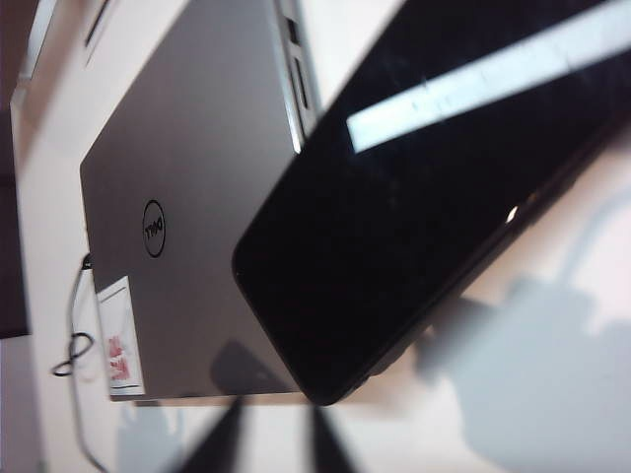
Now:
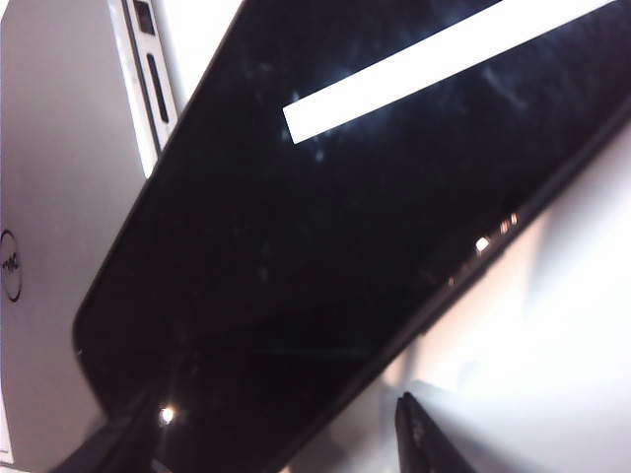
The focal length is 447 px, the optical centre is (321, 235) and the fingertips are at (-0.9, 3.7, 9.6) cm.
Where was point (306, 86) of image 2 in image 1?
[432, 71]
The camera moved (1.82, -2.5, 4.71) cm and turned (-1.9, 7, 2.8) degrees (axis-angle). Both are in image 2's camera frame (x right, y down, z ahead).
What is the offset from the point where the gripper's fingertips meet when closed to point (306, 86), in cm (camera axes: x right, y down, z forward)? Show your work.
Same point in image 1: (432, 71)
Lens distortion: small
With the camera's turn undone = (432, 71) rotated by (1.9, -7, -2.8) degrees = (368, 54)
Disparity in x = 368 - 306 = 62 px
Pixels from centre = 368 - 321 = 47 px
Depth = (focal length · move right - pixels from centre · move ahead) / disparity = (447 · 1.82 - 47 · 4.71) / 62 = (813.54 - 221.37) / 62 = 592.17 / 62 = 9.6 cm
Right of the camera = (x - centre x) · depth / focal length = (306 - 321) · 9.6 / 447 = -0.3 cm
Down from the camera = (y - centre y) · depth / focal length = (86 - 235) · 9.6 / 447 = -3.2 cm
Offset = (right, down, depth) - fingertips = (-0.3, -3.2, 9.6) - (-0.9, 3.7, 9.6) = (0.6, -6.9, 0.0) cm
Between the fingers? no
